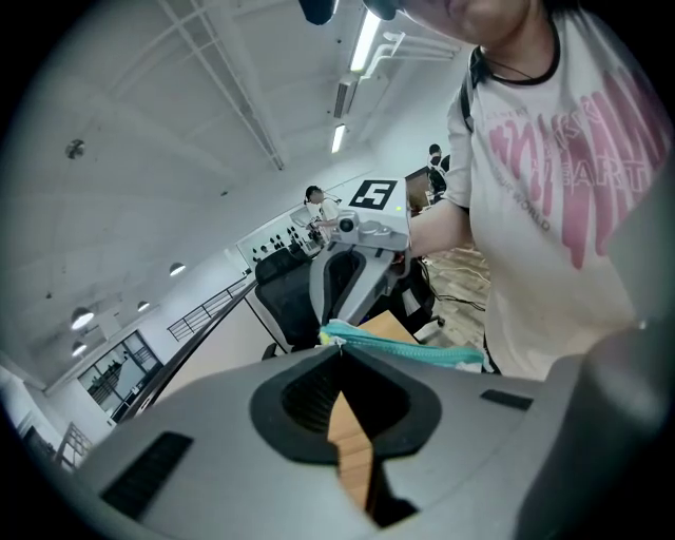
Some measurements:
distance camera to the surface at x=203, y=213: 11.9 feet
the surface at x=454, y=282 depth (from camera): 5.0 feet
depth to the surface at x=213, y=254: 13.0 feet
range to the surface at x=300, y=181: 13.7 feet
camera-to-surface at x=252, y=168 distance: 11.1 feet
